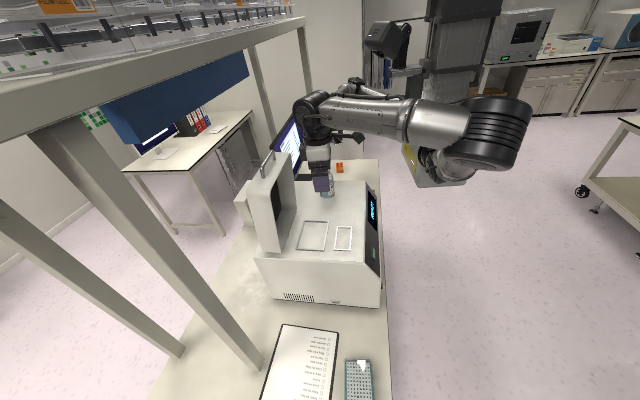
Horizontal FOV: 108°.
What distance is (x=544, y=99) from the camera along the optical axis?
3.68 m

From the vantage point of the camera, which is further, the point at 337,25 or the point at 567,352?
the point at 337,25

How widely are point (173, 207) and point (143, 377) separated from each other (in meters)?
2.06

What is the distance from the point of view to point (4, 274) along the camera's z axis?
8.507 feet

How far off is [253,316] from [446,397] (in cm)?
128.0

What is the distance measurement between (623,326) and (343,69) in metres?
3.10

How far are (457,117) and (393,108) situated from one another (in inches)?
3.86

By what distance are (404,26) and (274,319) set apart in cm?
110.0

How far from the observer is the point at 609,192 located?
6.973 feet

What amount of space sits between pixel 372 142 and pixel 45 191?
448.7cm

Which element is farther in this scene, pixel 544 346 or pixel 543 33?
pixel 543 33

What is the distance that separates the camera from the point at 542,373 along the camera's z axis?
140.3 cm

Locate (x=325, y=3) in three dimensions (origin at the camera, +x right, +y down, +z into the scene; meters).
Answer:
(0.055, -1.952, 2.345)

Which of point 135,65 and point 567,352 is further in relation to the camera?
point 567,352

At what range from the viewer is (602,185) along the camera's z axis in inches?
86.73

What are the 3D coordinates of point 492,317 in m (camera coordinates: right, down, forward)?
(1.221, 0.831, 1.670)

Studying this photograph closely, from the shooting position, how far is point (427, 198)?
2.71 m

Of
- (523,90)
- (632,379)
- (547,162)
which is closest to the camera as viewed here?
(632,379)

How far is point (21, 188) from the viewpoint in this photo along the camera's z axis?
2728 millimetres

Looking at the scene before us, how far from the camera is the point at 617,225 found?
2128 millimetres

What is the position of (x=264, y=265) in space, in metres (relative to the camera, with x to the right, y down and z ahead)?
(-0.197, 0.232, 0.836)

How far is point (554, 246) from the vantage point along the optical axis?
2.04m

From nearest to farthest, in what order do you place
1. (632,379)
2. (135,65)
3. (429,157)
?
(135,65) → (429,157) → (632,379)
